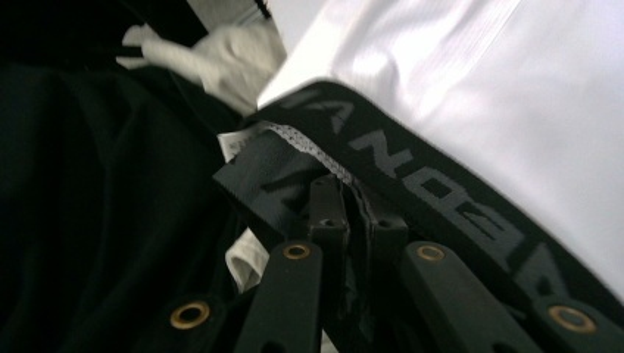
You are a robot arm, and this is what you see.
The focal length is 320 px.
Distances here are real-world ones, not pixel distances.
* **the spot at (312, 278) ↔ the spot at (133, 165) distance:** 8.0 inches
* **the spot at (458, 181) to the spot at (214, 115) straight line:** 8.7 inches
* **depth of the spot at (74, 318):** 7.8 inches
* **camera range to the spot at (458, 181):** 3.5 inches
* **farther from camera (the spot at (289, 189) vs the spot at (214, 115)):** the spot at (214, 115)
